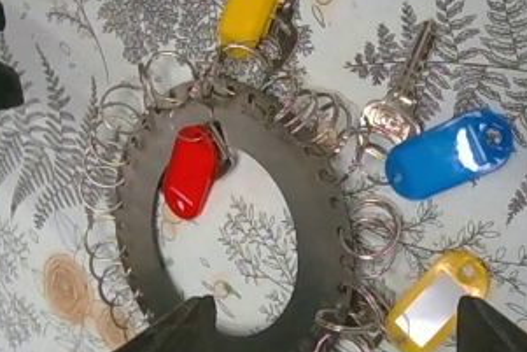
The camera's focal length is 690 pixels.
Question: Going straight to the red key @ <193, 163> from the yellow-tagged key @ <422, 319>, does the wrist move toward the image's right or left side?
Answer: left

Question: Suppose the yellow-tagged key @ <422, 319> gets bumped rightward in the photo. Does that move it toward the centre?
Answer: no

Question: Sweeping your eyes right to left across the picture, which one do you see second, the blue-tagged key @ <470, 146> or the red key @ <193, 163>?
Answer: the red key

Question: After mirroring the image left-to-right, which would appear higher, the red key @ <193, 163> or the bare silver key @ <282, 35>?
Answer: the bare silver key

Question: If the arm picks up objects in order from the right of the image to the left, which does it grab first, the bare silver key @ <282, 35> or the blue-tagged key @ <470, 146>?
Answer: the blue-tagged key

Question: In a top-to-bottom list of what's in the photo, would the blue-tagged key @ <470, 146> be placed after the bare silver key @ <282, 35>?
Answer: yes

